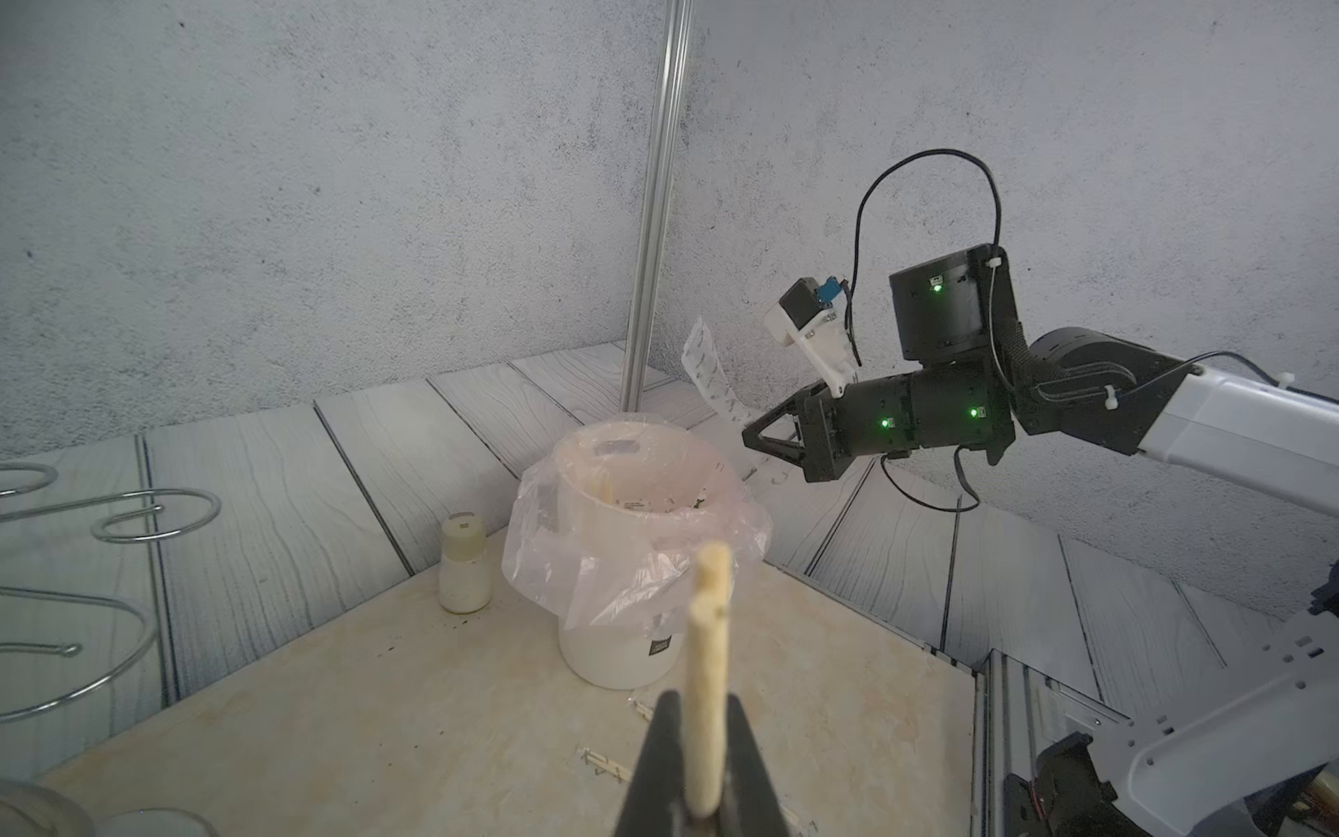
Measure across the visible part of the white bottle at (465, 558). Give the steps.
Actual span ≈ 12.1 cm
Edge pixels: (465, 512), (465, 613)
Apparent span = 613 − 512 = 101 px
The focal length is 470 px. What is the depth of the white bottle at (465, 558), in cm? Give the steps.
Distance = focal length × actual span ÷ apparent span = 470 × 12.1 ÷ 101 = 56.3 cm
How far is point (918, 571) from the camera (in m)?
0.731
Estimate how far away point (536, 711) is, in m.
0.499
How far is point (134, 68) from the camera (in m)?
0.313
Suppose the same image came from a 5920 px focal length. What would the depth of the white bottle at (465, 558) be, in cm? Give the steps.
Distance = focal length × actual span ÷ apparent span = 5920 × 12.1 ÷ 101 = 709.2 cm
